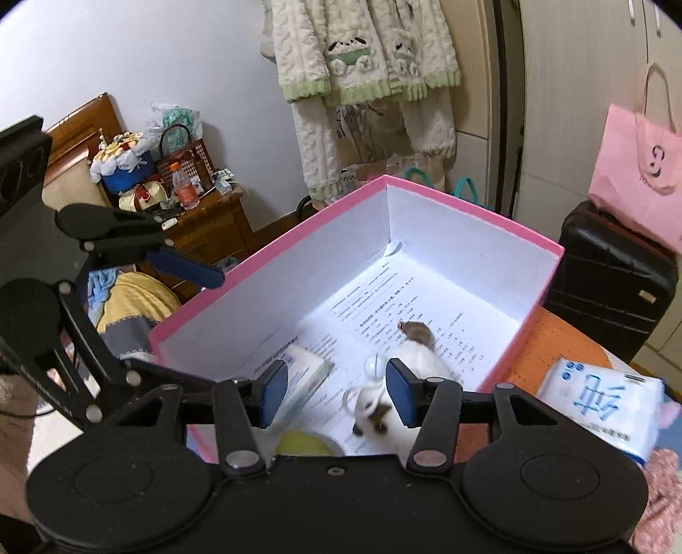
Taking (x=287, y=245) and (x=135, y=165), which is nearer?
(x=287, y=245)

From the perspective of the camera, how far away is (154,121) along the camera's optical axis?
938mm

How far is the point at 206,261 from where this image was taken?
1.079m

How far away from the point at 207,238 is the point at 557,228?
1.165 m

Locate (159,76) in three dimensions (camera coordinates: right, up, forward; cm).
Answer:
(-69.5, 86.7, 88.9)

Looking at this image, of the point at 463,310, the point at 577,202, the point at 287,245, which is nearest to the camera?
the point at 287,245

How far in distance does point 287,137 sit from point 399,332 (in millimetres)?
1354

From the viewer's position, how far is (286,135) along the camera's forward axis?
4.471 ft

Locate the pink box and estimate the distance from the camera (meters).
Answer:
(430, 200), 0.300 meters

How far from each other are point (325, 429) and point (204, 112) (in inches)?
52.31

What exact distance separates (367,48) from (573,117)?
0.577m

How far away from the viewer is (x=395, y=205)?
34.4 cm

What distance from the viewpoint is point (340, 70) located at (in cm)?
68.6

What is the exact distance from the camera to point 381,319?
333 millimetres

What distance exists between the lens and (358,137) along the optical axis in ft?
4.410

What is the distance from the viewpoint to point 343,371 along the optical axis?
298 millimetres

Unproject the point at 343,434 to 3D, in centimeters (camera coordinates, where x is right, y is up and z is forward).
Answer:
(0.7, -11.9, 25.5)

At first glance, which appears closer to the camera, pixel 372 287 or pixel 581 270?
pixel 372 287
